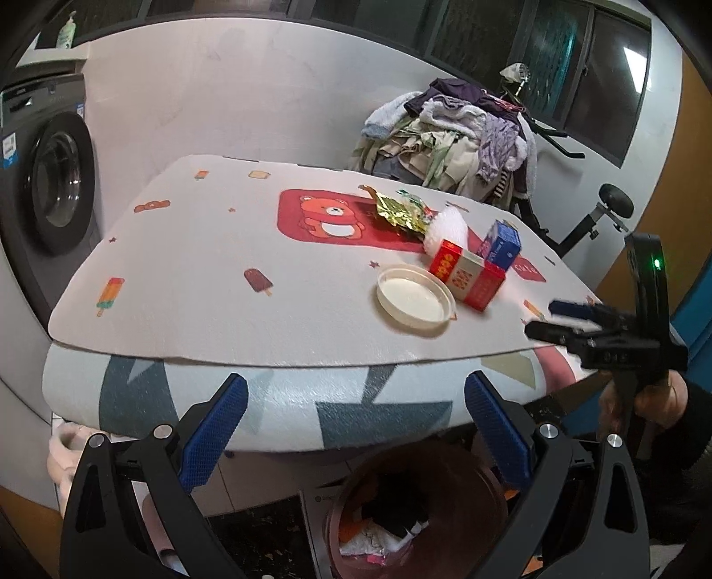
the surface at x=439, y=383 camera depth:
23.1 cm
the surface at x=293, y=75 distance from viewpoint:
84.9 cm
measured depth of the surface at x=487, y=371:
25.3 cm
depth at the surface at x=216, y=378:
18.2 cm
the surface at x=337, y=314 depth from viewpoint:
26.0 cm
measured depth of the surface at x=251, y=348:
20.8 cm
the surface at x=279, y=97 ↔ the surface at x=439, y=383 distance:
119.2 cm
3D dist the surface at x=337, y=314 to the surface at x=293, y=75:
112.7 cm
